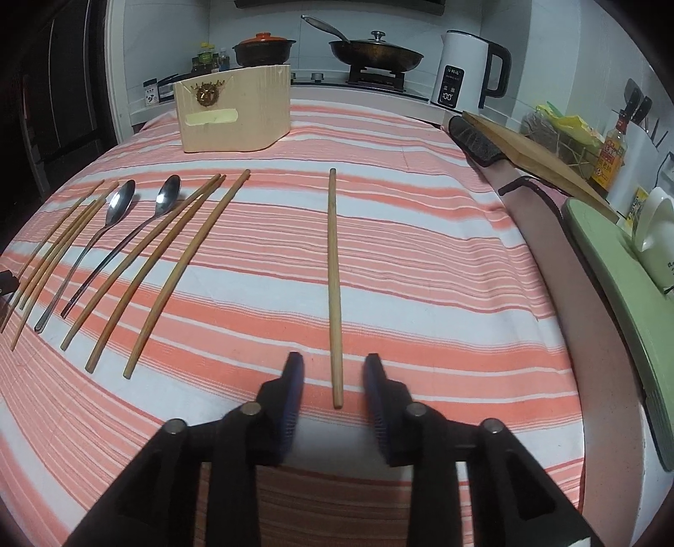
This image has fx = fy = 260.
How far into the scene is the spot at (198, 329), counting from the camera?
Approx. 13.6 centimeters.
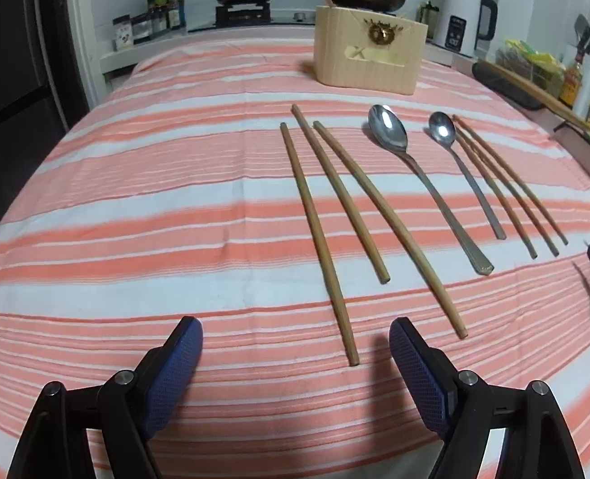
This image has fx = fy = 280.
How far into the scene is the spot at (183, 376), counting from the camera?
Approx. 8.9 centimeters.
